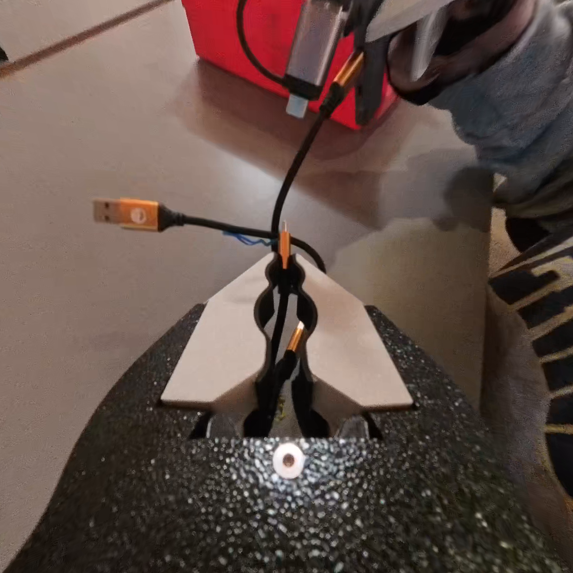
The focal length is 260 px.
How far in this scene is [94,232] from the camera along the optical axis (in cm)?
22.1

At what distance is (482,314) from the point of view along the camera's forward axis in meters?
0.226

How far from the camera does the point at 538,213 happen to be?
28.5cm

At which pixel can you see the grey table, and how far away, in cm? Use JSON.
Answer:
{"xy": [77, 140], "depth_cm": 26.8}

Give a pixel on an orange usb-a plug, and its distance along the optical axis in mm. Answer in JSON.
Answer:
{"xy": [127, 214], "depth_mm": 90}

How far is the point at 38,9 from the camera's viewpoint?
1.252 feet

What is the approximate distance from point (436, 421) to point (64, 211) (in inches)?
11.89

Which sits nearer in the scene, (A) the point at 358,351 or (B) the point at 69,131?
(A) the point at 358,351

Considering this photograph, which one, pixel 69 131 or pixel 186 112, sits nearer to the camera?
pixel 69 131

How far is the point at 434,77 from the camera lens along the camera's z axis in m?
0.204

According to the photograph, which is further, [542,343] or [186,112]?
[186,112]

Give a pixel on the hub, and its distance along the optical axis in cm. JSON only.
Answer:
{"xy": [314, 46], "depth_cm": 9.2}

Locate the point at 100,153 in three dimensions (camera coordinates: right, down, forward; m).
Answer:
(-0.192, -0.137, 0.263)

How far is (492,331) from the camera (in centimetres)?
22.6

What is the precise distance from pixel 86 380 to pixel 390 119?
1.435 feet

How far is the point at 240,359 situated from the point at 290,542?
0.135 feet

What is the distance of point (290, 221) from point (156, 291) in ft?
0.441

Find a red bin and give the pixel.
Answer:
[244, 23]

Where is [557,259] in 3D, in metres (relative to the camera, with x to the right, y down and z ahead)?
(0.212, -0.021, 0.204)

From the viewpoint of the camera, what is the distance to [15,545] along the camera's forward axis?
5.27 inches

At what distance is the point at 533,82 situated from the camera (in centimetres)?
20.9
